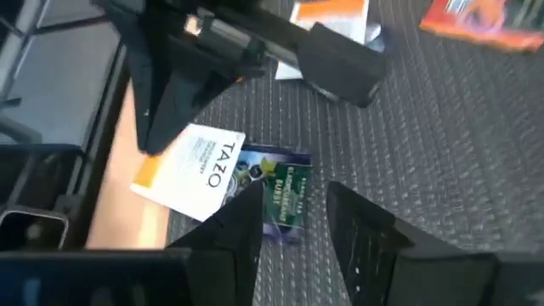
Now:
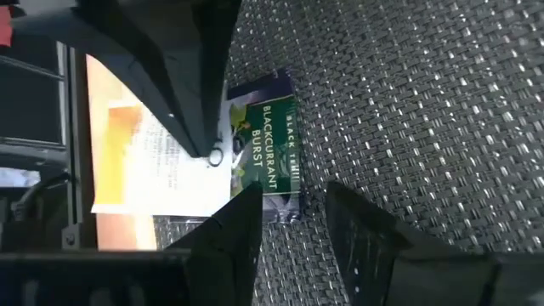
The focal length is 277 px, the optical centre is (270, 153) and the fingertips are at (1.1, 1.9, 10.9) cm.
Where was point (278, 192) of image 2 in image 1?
[285, 223]
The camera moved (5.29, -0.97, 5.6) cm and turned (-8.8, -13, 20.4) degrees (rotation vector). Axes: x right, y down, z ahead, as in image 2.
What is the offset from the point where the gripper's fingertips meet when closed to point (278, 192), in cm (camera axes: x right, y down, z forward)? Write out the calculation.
In image 1: (285, 223)
Lens distortion: small
With the camera's turn undone = (285, 223) rotated by (8.8, 13, -20.4) degrees = (364, 161)
Shift in x = 364 - 278 = 86 px
Pixels from centre = 364 - 270 = 94 px
Depth = (focal length × move right - pixels from centre × move ahead) / shift = (277 × 5.29 - 94 × 5.6) / 86 = (1465.33 - 526.4) / 86 = 938.93 / 86 = 10.9 cm
Right of the camera = (x - centre x) × depth / focal length = (278 - 270) × 10.9 / 277 = 0.3 cm
Down from the camera = (y - centre y) × depth / focal length = (192 - 153) × 10.9 / 277 = 1.5 cm
From the fingertips = (right, down, depth) - fingertips = (0.3, 1.5, 10.9) - (1.1, 1.9, 10.9) = (-0.8, -0.4, 0.0) cm
Would closing now pinch that exact spot? yes
